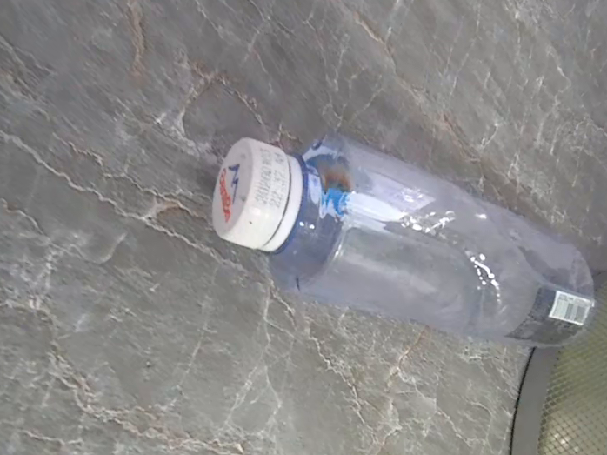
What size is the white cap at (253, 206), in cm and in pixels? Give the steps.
Real span: about 3.2 cm
Endpoints: (241, 245), (274, 145)
Span in pixels = sqrt((274 - 241)^2 + (245 - 145)^2) = 105 px
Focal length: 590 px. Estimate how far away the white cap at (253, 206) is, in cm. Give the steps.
Depth = focal length * real span / span in pixels = 590 * 3.2 / 105 = 18.0 cm
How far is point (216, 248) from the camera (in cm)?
21.9
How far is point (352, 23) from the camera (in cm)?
25.5
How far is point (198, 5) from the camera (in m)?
0.213
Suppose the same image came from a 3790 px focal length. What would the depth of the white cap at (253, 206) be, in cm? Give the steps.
Depth = focal length * real span / span in pixels = 3790 * 3.2 / 105 = 115.5 cm
